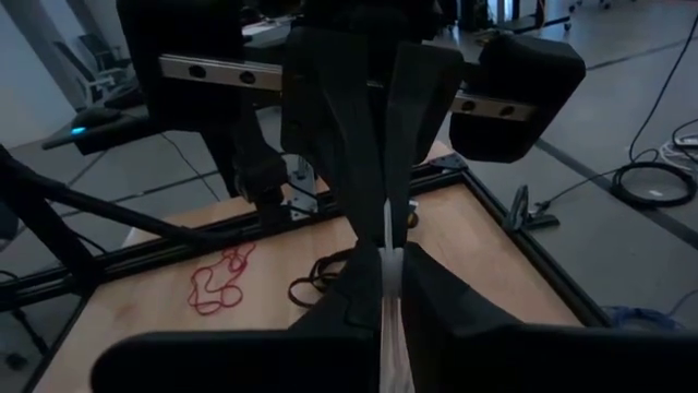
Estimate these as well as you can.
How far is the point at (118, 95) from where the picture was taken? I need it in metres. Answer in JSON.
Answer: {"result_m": 0.99}
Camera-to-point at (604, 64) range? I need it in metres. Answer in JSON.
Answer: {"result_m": 2.83}
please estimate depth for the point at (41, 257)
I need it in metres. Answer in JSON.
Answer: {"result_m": 2.11}
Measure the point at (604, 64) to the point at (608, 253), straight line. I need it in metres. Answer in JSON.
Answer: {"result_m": 2.24}
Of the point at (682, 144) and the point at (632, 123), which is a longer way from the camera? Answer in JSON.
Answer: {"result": "point at (632, 123)"}
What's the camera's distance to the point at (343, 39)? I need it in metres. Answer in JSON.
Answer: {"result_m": 0.13}
